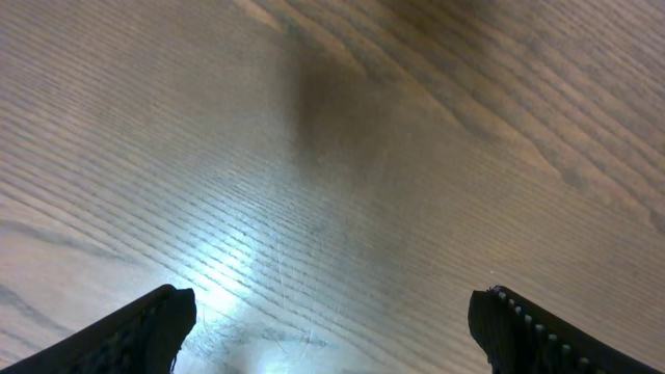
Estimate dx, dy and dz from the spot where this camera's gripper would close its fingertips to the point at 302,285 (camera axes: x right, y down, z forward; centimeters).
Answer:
(-2.2, 3.5, 14.2)

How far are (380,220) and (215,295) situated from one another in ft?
0.412

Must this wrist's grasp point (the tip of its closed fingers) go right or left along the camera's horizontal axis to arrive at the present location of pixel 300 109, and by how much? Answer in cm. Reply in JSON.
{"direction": "left", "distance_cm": 2.2}

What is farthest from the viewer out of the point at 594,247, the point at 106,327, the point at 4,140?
the point at 594,247

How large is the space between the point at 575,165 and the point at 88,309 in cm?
35.6

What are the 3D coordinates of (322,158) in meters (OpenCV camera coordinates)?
(-0.008, -0.020, 0.227)

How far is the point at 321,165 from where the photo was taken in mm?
228

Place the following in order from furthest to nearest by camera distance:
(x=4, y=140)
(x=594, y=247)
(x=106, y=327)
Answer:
(x=594, y=247)
(x=4, y=140)
(x=106, y=327)

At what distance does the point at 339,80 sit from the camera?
222 millimetres

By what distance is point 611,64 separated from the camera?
23.7 cm

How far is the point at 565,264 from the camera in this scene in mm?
253

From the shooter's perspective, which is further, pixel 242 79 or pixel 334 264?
pixel 334 264

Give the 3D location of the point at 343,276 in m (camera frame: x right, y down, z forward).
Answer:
(0.006, 0.063, 0.239)

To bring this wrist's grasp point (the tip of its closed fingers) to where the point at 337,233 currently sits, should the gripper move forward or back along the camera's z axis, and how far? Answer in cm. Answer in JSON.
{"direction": "forward", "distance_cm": 13.9}

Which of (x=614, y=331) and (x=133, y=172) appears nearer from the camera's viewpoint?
(x=133, y=172)

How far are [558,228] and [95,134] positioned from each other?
0.327 meters

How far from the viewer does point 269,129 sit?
0.222 m

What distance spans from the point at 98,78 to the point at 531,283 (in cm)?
33.1

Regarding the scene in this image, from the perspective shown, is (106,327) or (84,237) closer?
(106,327)

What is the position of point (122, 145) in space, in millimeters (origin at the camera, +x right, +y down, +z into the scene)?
(-137, -27, 215)

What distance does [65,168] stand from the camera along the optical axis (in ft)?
0.703

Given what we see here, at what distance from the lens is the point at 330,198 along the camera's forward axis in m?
0.231

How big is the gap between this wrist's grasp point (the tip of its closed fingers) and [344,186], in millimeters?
140

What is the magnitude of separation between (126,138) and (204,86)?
60 millimetres

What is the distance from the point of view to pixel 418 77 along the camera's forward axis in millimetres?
226

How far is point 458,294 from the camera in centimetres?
24.8

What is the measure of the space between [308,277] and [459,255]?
0.111m
